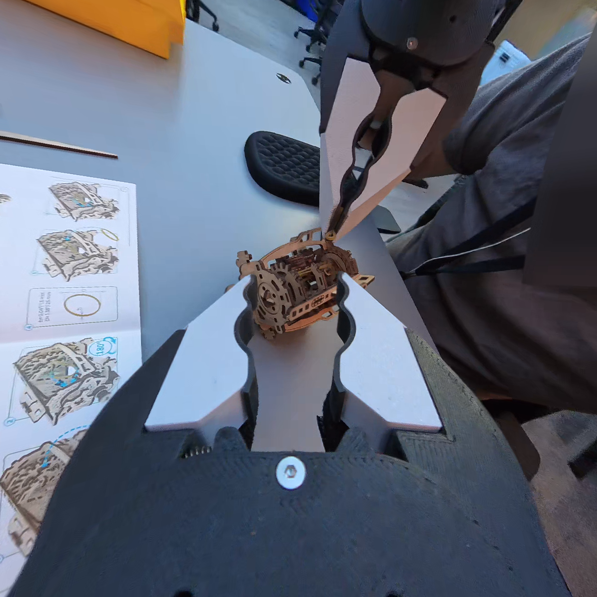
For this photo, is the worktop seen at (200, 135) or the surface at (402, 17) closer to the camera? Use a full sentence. Between the worktop seen at (200, 135) and the surface at (402, 17), the one more in the foreground is the surface at (402, 17).
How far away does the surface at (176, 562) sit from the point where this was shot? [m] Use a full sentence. The surface at (176, 562) sits 0.040 meters from the camera.
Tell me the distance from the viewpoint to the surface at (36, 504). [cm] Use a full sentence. The surface at (36, 504) lies at roughly 11.9 centimeters from the camera.
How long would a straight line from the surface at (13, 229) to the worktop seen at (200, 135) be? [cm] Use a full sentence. The estimated distance from the worktop seen at (200, 135) to the surface at (13, 229) is 22.9 centimeters.
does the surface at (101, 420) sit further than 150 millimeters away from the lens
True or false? False
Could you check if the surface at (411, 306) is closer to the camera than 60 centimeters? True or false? True
